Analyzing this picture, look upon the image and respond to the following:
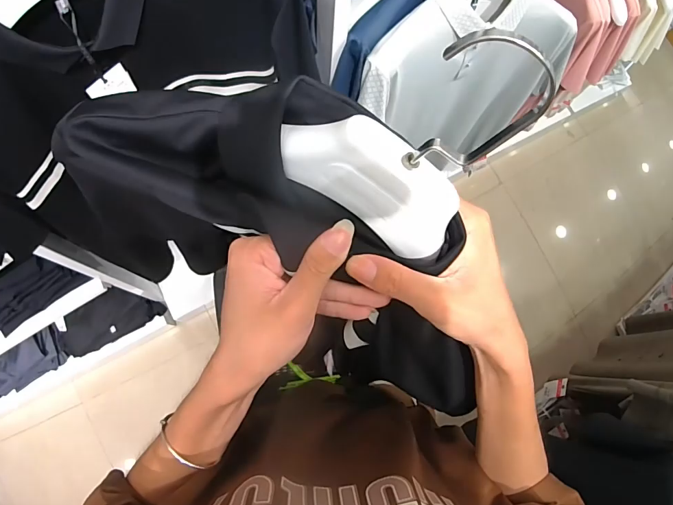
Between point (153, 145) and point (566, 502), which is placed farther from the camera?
point (566, 502)

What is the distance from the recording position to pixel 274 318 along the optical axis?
23.6cm

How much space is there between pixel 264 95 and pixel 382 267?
120 mm

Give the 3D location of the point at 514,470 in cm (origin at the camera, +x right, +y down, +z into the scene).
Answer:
(15.3, 18.0, 29.5)

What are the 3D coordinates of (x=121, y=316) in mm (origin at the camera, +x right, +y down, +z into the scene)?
(-702, 210, 1238)

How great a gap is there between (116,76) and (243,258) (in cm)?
29.2

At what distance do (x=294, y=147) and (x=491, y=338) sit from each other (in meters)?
0.17

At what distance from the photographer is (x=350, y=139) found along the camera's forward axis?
213 millimetres

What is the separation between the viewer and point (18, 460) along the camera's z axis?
1.24 m

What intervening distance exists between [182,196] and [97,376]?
137.6 cm

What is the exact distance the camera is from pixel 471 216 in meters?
0.25

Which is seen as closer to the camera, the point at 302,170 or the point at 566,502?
the point at 302,170

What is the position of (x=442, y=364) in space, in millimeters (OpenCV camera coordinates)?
(85, 87, 316)

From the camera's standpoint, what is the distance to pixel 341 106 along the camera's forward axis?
0.24m

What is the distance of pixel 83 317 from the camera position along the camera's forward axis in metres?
1.20

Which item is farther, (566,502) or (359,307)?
(566,502)

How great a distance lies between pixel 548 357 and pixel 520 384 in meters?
1.34

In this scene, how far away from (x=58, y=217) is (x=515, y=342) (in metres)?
0.56

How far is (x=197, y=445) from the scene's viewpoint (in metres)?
0.28

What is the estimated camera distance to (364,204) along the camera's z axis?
0.825ft

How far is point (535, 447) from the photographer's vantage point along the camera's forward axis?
0.967 ft
